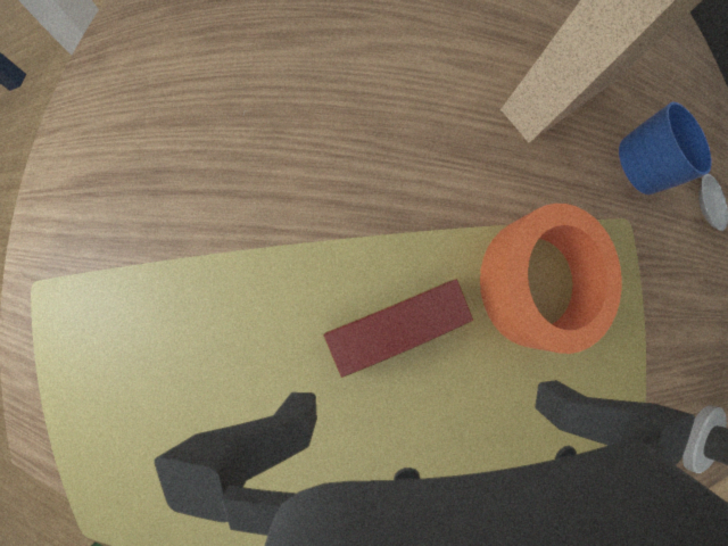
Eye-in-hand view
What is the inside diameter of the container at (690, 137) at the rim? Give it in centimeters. about 7cm
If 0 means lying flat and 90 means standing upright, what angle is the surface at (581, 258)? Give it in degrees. about 90 deg
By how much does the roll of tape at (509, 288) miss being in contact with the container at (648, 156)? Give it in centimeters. about 12cm
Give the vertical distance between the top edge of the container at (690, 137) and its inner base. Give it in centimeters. about 8cm
